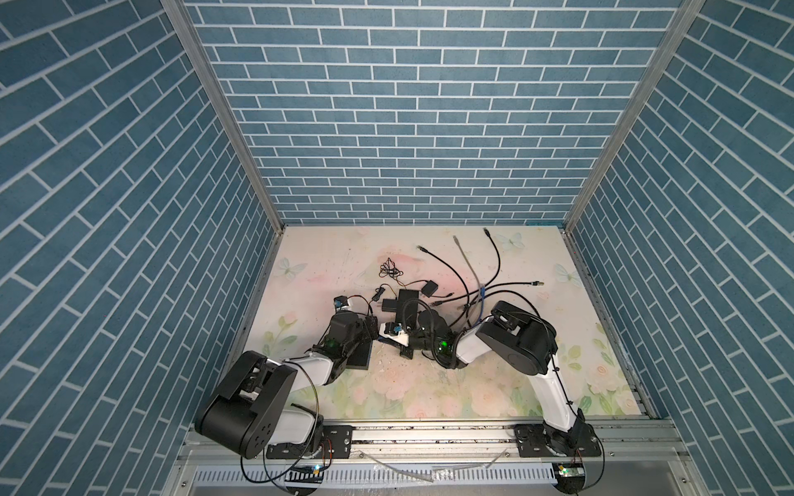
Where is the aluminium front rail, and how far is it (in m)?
(349, 443), 0.746 m
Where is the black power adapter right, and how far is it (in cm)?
(431, 287), 104.0 cm
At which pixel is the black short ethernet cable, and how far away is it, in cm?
(421, 248), 116.1 cm
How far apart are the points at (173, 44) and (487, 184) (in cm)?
97.9
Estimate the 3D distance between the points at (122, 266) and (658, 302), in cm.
125.5
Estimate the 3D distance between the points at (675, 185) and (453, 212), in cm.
68.7
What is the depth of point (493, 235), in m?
1.226
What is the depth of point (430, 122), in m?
0.943
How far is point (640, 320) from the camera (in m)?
0.890
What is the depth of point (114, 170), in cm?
57.9
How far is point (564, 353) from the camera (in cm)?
90.4
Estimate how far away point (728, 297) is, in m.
0.644
